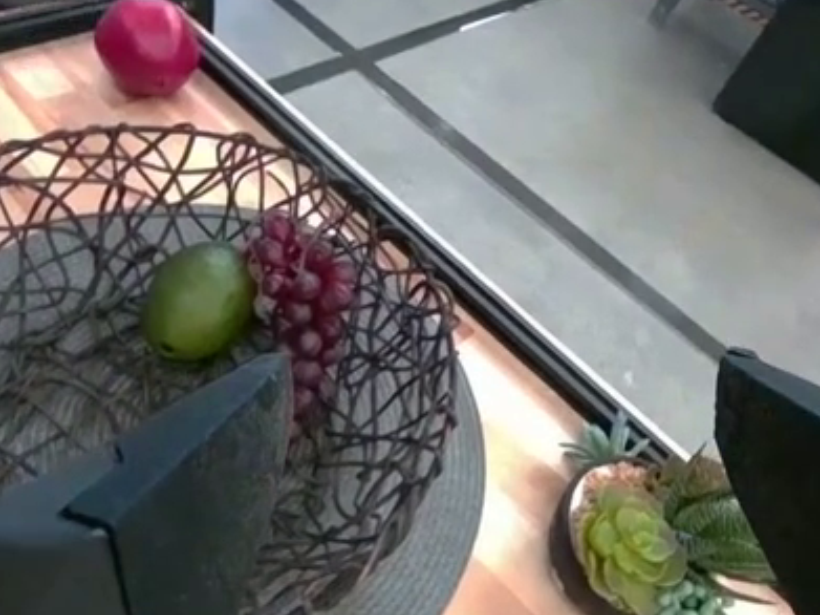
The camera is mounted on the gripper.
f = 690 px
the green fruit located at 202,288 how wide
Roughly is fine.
Approx. 63 millimeters.

